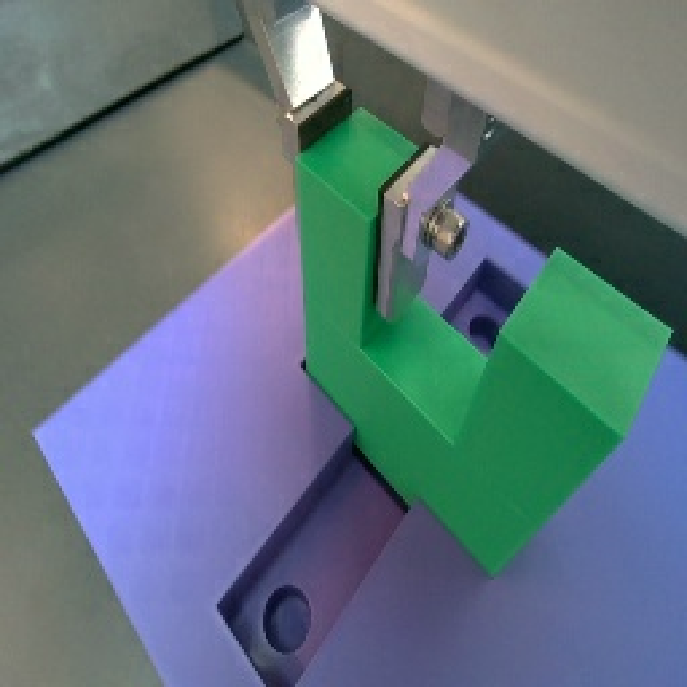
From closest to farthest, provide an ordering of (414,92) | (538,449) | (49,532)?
(538,449), (49,532), (414,92)

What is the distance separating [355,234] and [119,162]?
12.01 inches

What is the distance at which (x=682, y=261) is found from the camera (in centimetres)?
25.3

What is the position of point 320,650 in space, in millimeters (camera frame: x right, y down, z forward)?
(-5, 80, 144)

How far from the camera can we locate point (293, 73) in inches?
4.79

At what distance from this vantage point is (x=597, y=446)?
92mm

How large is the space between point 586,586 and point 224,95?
0.395 meters

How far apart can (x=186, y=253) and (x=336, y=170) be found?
0.209 meters

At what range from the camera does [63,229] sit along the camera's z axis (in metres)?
0.309

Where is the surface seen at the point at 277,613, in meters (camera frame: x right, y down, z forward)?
(-0.024, 0.085, 0.174)

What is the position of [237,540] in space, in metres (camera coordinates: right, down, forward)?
(-0.038, 0.057, 0.160)

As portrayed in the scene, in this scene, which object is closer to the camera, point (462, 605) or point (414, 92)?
point (462, 605)

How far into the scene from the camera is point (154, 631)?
0.476ft

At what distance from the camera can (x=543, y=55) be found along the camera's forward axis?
64 mm

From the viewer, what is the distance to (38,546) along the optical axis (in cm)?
20.8

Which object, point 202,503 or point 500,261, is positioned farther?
point 500,261

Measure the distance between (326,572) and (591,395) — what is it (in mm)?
122

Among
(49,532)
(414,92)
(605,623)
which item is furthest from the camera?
(414,92)

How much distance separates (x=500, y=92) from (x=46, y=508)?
0.823 feet

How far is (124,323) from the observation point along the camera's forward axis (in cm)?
27.2

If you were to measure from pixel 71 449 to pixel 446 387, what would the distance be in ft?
0.505

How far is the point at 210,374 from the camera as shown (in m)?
0.193

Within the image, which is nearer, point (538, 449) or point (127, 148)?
point (538, 449)
